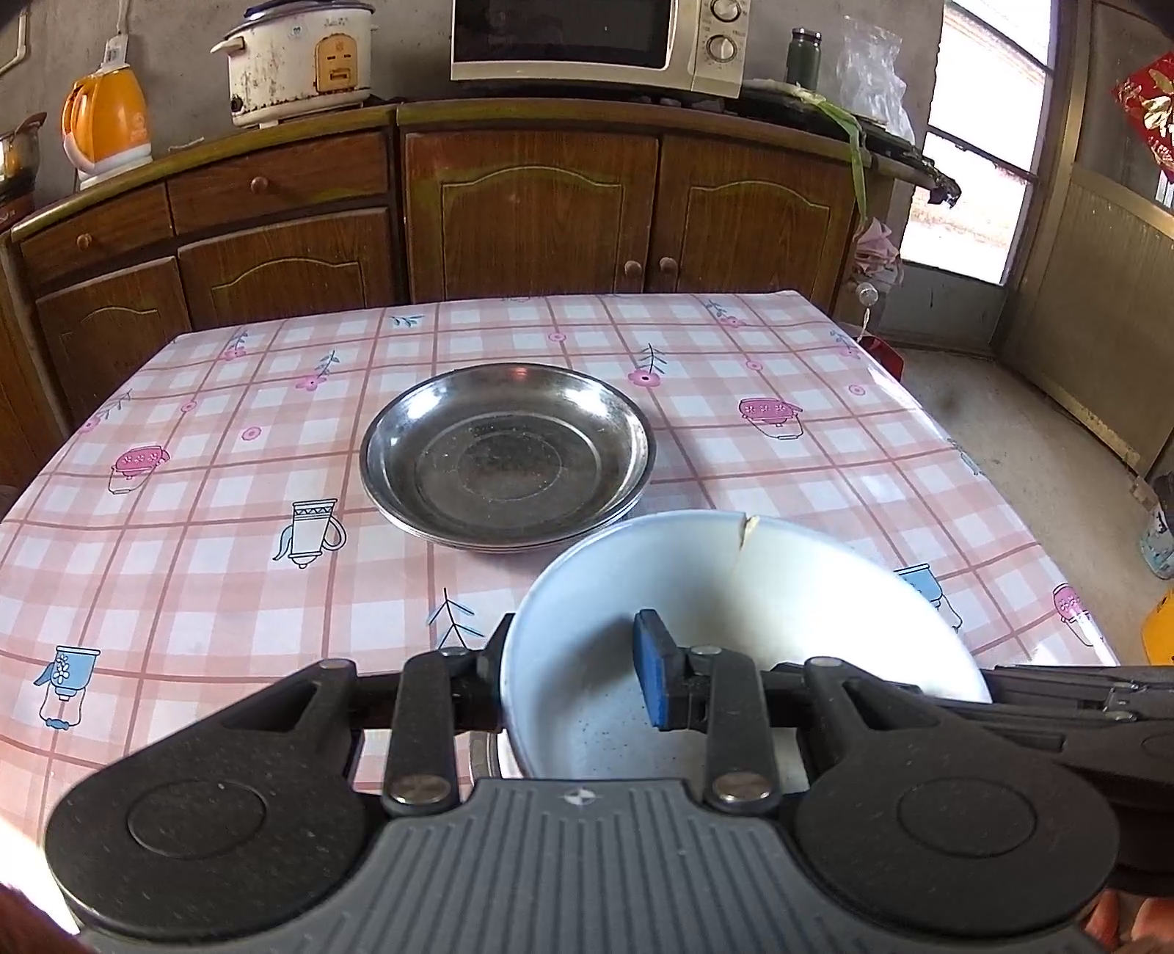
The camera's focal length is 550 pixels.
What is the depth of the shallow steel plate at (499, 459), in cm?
38.4
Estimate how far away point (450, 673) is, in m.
0.098
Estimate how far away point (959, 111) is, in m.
1.143
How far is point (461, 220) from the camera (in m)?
0.704
